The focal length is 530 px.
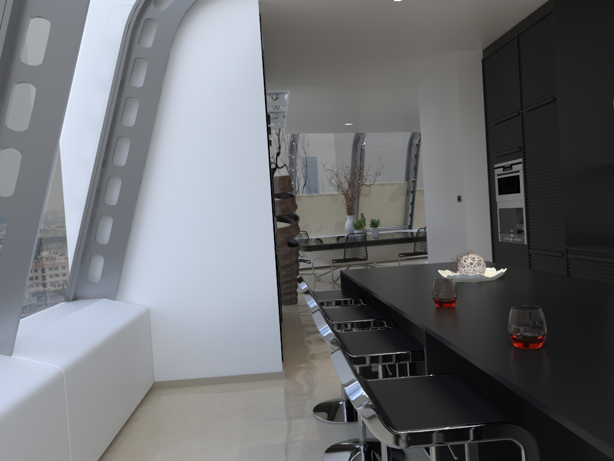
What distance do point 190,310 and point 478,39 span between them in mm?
3856

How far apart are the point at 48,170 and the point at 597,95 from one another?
415 cm

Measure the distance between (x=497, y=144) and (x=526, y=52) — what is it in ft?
3.30

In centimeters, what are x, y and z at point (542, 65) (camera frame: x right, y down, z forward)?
(202, -141, 455)

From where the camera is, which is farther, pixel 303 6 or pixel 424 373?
pixel 303 6

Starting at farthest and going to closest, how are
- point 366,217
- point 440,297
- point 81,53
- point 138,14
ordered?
point 366,217 > point 138,14 > point 81,53 > point 440,297

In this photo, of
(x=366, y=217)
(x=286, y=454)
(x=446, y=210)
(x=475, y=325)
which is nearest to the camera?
(x=475, y=325)

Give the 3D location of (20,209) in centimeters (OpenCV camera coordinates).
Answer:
(-127, -9, 235)

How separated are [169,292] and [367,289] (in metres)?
1.90

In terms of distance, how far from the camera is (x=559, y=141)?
437 cm

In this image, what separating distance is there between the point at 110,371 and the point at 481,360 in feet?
7.71

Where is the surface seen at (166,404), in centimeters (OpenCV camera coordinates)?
(-97, 121, 370)

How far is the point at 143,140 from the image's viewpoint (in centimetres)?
392

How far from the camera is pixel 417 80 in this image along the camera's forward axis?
6.88 metres

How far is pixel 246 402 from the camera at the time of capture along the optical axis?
3634 mm

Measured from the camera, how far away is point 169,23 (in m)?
3.92

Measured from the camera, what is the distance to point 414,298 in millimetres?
2320

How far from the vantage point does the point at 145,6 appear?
3.90 m

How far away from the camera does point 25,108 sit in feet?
8.66

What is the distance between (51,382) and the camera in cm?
226

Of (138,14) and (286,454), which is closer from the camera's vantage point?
(286,454)

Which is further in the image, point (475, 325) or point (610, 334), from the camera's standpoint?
point (475, 325)

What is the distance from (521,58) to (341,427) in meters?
3.72
